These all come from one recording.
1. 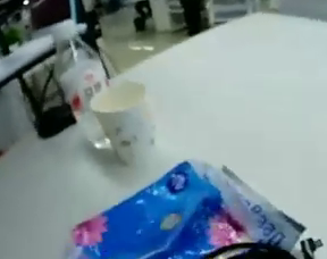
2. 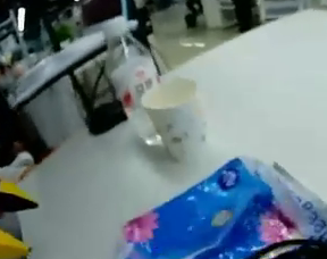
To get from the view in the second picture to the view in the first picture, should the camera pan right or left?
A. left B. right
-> B
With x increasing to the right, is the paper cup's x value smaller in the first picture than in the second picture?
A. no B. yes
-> B
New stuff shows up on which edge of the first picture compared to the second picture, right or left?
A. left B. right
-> B
